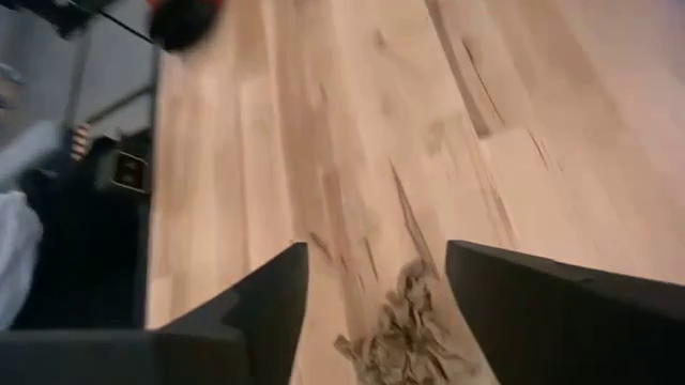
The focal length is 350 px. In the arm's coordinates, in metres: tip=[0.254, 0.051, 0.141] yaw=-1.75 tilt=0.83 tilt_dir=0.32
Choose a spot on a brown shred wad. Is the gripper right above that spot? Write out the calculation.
Brown shred wad: pixel (401, 332)
Going straight down, the gripper lands at: (461, 289)
Gap right in the picture ≈ -0.044 m
Gap up in the picture ≈ -0.028 m
Picture right, in the arm's axes = (cos(yaw), sin(yaw)) = (cos(-1.75), sin(-1.75)) = (-0.178, -0.984)
Picture up, in the arm's axes = (-sin(yaw), cos(yaw)) = (0.984, -0.178)
Move = gap right × picture right + gap up × picture up = -0.044 × (-0.178, -0.984) + (-0.028) × (0.984, -0.178) = (-0.020, 0.048) m
Goal = tip + move = (0.254, 0.051) + (-0.020, 0.048) = (0.234, 0.099) m
Length of the move = √((-0.020)² + 0.048²) = 0.052 m
Lined up (within 0.02 m)? 0.052 ≥ 0.02, so no
